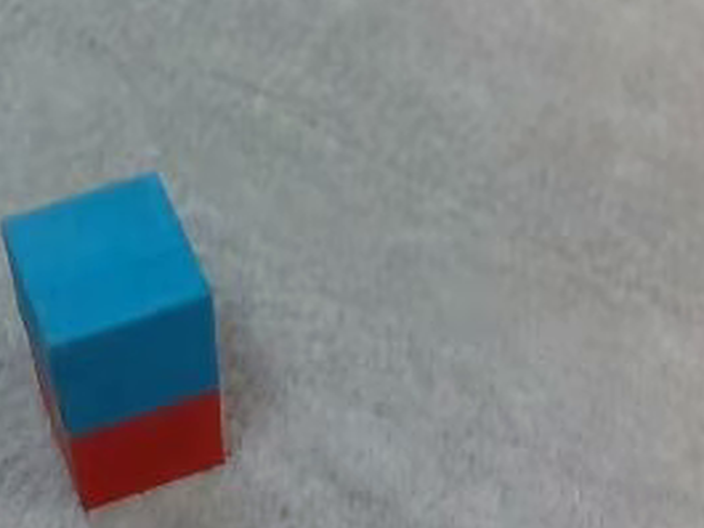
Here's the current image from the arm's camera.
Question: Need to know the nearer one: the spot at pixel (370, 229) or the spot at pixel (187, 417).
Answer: the spot at pixel (187, 417)

